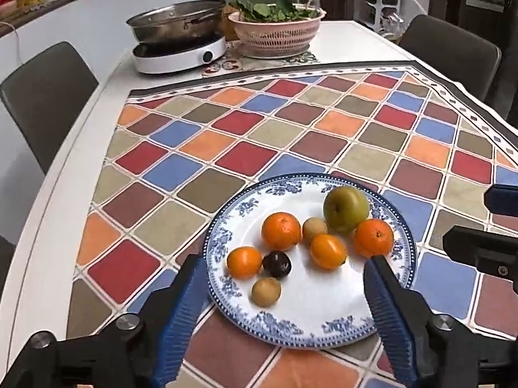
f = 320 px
<question>If the photo were rotated 180 degrees, would the green apple be to the right or left of the induction cooker?</question>
<answer>left</answer>
<question>After mirroring the image left-to-right, would the green apple sit to the left or right of the induction cooker?</question>
<answer>left</answer>
<question>A shout from the camera bounces off each object. Which of the induction cooker or the green apple sends its echo back slower?</question>
<answer>the induction cooker</answer>
